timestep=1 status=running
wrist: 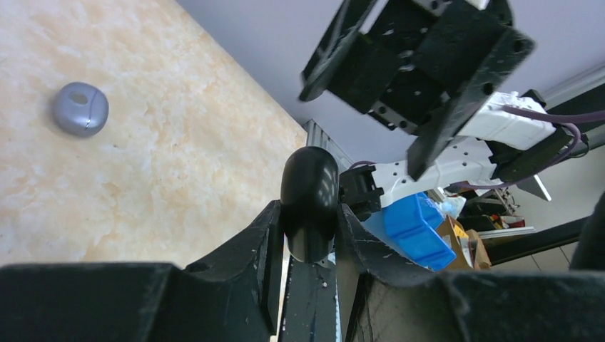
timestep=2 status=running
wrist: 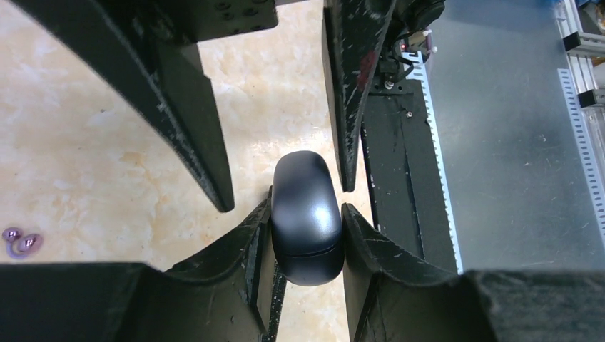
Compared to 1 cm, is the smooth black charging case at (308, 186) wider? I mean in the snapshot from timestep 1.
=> Yes
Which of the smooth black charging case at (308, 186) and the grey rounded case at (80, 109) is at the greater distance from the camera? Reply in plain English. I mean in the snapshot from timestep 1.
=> It's the grey rounded case.
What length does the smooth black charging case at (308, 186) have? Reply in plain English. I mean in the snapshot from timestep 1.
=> 5 cm or so.
